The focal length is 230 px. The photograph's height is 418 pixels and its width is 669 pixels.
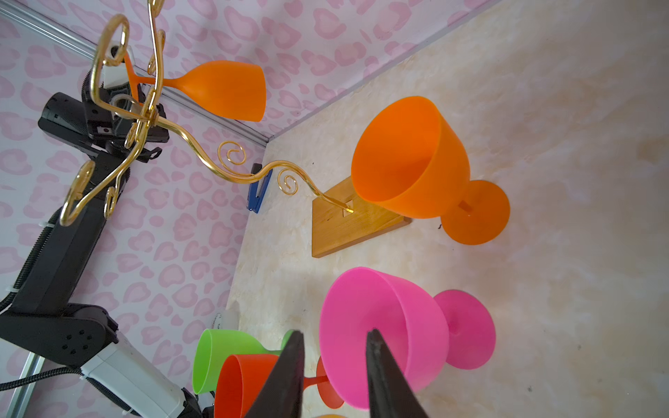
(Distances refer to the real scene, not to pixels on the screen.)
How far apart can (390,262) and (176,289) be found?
747mm

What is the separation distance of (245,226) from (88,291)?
0.45 meters

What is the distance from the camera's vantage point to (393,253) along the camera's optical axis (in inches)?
13.61

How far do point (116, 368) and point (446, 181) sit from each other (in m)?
0.58

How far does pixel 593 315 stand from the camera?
193mm

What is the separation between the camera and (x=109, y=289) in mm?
663

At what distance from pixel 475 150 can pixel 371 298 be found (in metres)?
0.23

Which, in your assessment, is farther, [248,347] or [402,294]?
[248,347]

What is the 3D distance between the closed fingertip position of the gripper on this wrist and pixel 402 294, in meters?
0.07

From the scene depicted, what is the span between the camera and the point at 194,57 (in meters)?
0.61

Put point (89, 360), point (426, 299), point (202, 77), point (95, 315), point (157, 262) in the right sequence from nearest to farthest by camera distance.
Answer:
point (426, 299)
point (202, 77)
point (89, 360)
point (95, 315)
point (157, 262)

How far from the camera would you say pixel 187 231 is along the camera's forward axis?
2.588 feet

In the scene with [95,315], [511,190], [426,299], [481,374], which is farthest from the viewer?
[95,315]

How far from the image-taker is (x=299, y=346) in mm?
84

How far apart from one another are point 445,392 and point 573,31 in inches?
15.51

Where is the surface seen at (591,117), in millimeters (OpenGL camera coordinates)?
(250, 84, -226)

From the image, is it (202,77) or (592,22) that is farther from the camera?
(202,77)

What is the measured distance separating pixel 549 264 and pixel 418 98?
0.19 meters

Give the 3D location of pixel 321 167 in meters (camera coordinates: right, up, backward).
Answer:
(-0.027, 0.098, -0.566)

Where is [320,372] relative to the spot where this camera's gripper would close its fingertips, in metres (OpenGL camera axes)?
(-0.020, -0.205, -0.299)

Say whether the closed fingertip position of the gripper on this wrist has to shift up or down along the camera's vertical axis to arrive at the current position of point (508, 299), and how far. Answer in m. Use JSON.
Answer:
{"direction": "down", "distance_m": 0.034}

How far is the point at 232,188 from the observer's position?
2.909 feet

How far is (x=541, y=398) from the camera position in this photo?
0.20 meters

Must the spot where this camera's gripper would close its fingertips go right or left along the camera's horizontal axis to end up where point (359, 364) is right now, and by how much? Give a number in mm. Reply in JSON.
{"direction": "right", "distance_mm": 22}

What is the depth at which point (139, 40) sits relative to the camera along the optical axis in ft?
1.95

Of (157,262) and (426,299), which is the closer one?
(426,299)

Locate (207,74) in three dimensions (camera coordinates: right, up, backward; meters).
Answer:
(-0.178, 0.181, -0.332)
